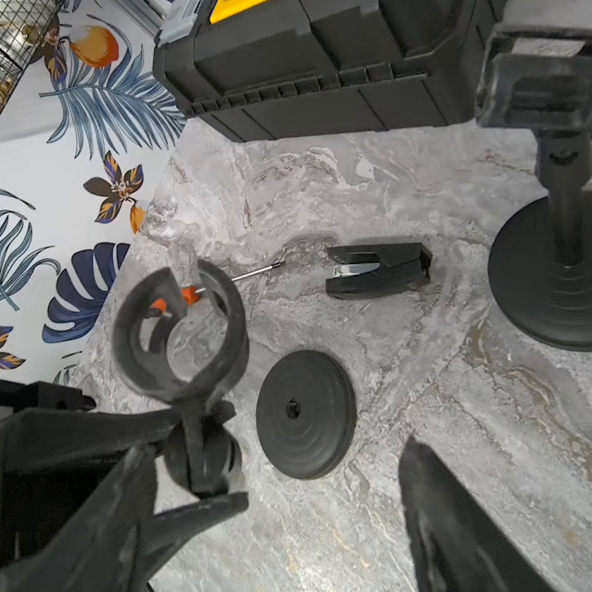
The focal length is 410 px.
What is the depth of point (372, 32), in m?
0.35
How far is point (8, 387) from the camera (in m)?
0.18
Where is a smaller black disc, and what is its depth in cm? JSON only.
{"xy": [306, 407], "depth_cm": 38.9}
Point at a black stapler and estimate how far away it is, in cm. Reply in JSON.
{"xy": [375, 271], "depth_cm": 39.0}
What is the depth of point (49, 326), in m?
0.76
